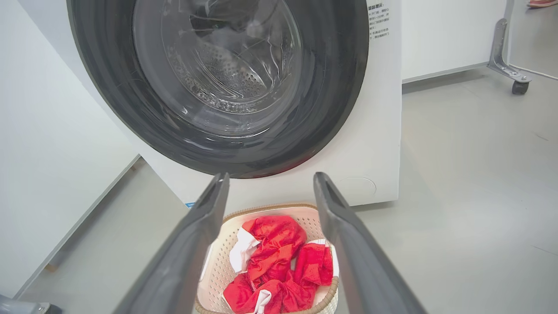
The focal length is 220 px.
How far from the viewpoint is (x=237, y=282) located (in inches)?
19.52

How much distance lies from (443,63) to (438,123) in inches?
11.90

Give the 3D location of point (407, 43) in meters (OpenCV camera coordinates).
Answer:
(0.513, -0.520, 0.832)

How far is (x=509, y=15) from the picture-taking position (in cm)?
75.6

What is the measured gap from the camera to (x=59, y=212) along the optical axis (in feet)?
2.437

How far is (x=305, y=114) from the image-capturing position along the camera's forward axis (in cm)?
41.8

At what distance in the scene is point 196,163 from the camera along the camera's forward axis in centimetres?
50.7

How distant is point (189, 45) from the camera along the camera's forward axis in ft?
1.338

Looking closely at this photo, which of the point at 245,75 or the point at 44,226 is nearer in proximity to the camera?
the point at 245,75

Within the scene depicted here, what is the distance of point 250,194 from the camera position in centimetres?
59.1

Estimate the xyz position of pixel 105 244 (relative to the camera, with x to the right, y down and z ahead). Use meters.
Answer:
(-0.658, 0.267, 0.787)

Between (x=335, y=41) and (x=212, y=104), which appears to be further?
(x=212, y=104)

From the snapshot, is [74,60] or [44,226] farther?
[44,226]

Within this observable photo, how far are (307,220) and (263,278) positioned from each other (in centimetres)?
16.2

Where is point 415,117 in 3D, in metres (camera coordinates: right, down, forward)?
(0.563, -0.235, 0.873)

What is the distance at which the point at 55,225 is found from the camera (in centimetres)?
72.5

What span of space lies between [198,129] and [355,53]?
1.160ft

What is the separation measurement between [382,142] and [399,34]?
203 mm

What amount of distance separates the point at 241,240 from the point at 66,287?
683 millimetres

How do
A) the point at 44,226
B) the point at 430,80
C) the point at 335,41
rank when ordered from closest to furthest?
the point at 335,41 < the point at 44,226 < the point at 430,80

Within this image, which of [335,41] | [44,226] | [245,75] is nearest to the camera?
[335,41]

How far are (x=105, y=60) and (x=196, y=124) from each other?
0.628ft

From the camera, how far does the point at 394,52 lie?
353 millimetres
